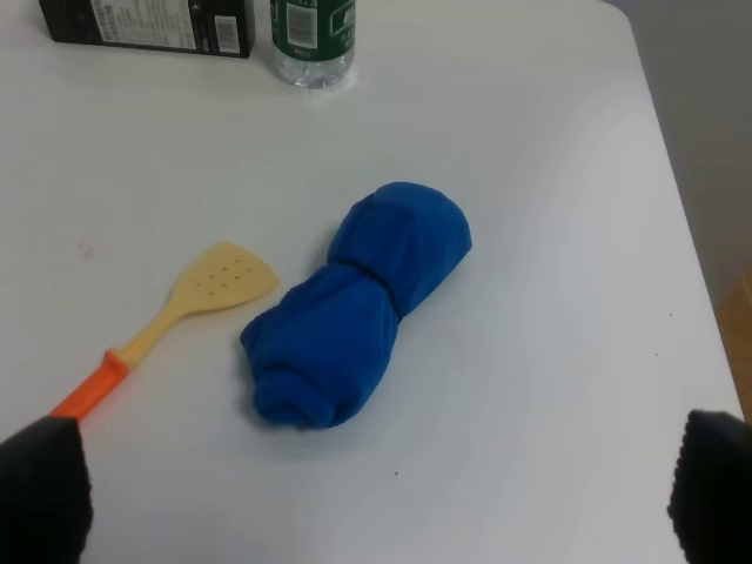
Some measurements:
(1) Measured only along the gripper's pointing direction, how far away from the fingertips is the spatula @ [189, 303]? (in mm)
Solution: 281 millimeters.
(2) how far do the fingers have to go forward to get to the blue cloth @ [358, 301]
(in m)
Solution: 0.243 meters.
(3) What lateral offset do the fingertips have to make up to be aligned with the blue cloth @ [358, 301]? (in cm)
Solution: Left: 1.1 centimeters.
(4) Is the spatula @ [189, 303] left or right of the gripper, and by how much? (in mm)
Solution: Left: 111 millimeters.
